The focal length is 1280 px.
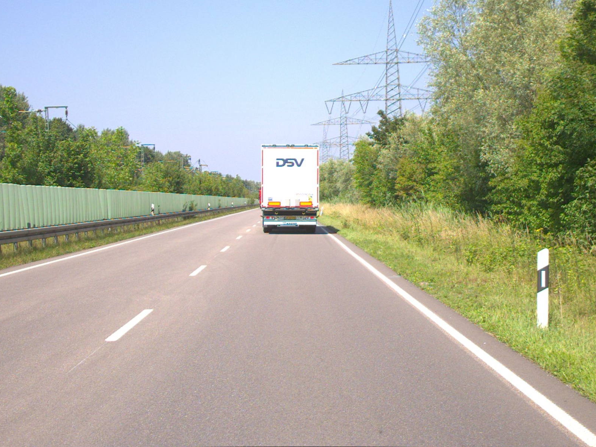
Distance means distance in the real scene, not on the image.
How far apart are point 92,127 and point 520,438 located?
191 ft

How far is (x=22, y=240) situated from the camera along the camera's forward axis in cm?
3184

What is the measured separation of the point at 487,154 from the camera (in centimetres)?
4807

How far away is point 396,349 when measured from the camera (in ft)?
43.2

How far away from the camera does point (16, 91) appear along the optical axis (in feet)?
157

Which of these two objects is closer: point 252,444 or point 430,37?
point 252,444

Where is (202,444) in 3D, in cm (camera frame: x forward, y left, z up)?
(802, 60, -138)

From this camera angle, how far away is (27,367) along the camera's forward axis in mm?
11686

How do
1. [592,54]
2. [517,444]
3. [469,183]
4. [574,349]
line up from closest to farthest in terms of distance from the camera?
[517,444], [574,349], [592,54], [469,183]

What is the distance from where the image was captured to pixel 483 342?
14.0 metres

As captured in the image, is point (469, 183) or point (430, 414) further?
point (469, 183)

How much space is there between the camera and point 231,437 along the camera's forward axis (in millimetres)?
8308

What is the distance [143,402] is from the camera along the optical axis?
9.69 m

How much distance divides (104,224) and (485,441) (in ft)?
126

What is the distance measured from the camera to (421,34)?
44.5 meters

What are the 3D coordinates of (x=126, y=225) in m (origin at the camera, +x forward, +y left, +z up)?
(54.14, 7.27, -0.08)

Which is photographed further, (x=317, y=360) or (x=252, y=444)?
(x=317, y=360)

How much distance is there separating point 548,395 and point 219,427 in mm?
2944

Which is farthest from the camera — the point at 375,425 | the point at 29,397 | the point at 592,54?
the point at 592,54

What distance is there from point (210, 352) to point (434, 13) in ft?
111

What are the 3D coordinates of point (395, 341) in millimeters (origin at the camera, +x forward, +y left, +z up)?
(13896, -1059, -1275)

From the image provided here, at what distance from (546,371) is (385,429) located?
3.45 m

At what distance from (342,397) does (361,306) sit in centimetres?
847
